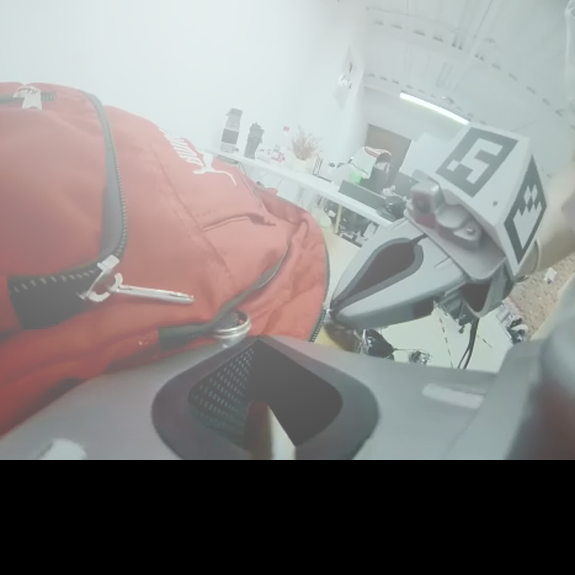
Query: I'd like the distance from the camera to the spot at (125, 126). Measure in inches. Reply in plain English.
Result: The range from the camera to the spot at (125, 126) is 4.1 inches.
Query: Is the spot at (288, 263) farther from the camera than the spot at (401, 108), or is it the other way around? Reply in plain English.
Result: Of the spot at (288, 263) and the spot at (401, 108), the camera is farther from the spot at (401, 108).
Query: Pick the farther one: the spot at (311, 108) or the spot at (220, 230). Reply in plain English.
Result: When the spot at (311, 108) and the spot at (220, 230) are compared by camera distance, the farther is the spot at (311, 108).
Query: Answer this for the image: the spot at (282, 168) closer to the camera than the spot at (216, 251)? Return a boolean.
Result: False
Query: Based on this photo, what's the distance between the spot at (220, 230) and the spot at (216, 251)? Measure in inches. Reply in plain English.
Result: distance from the spot at (220, 230) to the spot at (216, 251) is roughly 0.7 inches
